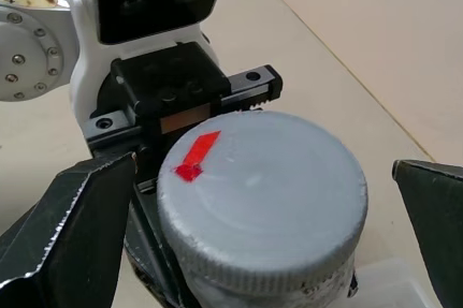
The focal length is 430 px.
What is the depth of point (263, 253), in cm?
8.1
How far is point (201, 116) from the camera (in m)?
0.147
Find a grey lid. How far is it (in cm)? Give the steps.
Pixel: (268, 222)
Opposite edges: (159, 202), (366, 202)
Apparent size = 366 − 159 = 207 px
Actual size ≈ 4.5 cm
Distance from the camera = focal length × actual size / apparent size = 430 × 4.5 / 207 = 9.3 cm
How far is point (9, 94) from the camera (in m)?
0.207
